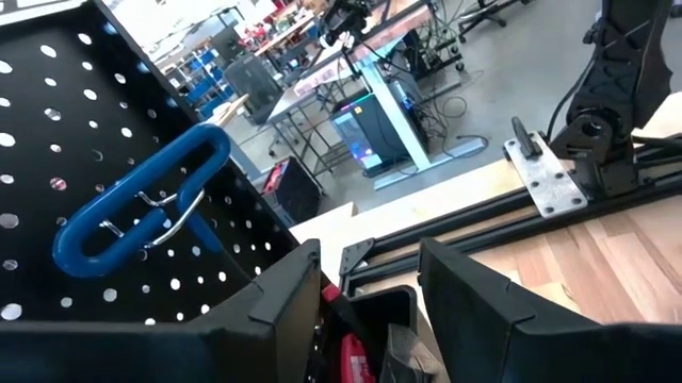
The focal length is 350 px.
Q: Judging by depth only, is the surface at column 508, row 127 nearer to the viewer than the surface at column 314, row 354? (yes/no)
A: no
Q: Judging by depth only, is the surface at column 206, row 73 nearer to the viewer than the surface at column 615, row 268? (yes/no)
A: no
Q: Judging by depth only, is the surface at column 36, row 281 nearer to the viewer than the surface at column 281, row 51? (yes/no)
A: yes
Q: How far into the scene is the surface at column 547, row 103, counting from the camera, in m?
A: The depth of the surface at column 547, row 103 is 1.95 metres.
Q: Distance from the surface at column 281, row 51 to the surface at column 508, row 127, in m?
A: distance from the surface at column 508, row 127 to the surface at column 281, row 51 is roughly 3.09 metres
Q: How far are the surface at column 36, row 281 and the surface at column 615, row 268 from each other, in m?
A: The vector from the surface at column 36, row 281 to the surface at column 615, row 268 has a length of 0.46 metres.
